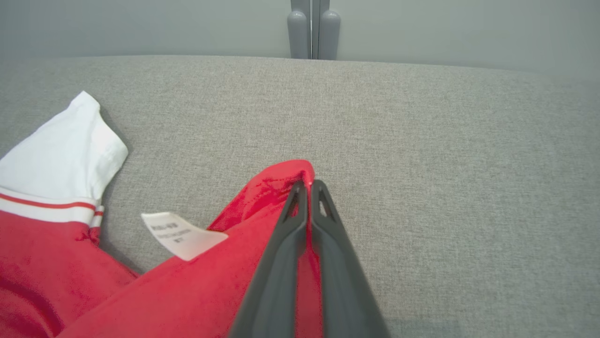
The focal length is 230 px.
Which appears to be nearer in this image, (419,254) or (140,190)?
(419,254)

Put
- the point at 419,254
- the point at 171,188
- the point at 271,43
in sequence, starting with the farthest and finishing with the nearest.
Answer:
the point at 271,43 > the point at 171,188 > the point at 419,254

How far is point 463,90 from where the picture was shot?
0.725ft

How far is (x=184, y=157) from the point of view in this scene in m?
0.196

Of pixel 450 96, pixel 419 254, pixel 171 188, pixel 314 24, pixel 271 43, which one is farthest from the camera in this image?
pixel 271 43

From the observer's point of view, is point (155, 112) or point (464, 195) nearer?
point (464, 195)

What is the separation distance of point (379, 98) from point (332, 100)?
0.045 meters

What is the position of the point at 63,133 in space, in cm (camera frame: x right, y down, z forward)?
(-21.9, -3.3, 20.6)

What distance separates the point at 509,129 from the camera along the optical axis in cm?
20.0

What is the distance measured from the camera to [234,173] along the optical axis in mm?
188

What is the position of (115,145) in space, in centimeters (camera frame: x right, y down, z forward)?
(-15.2, -1.9, 18.8)

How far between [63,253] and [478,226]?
0.297 metres

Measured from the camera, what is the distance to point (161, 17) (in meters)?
0.472

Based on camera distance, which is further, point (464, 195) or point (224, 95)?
point (224, 95)

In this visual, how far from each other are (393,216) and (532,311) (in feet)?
0.353

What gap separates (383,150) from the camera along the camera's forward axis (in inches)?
7.60

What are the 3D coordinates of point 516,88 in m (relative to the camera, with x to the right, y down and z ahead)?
(0.217, -0.080, 0.221)

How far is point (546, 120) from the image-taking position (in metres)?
0.204

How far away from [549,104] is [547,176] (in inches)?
3.33

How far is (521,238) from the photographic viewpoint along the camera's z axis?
0.162 m

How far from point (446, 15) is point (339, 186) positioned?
0.449 metres

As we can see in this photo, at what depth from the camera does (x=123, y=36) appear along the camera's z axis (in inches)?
20.48
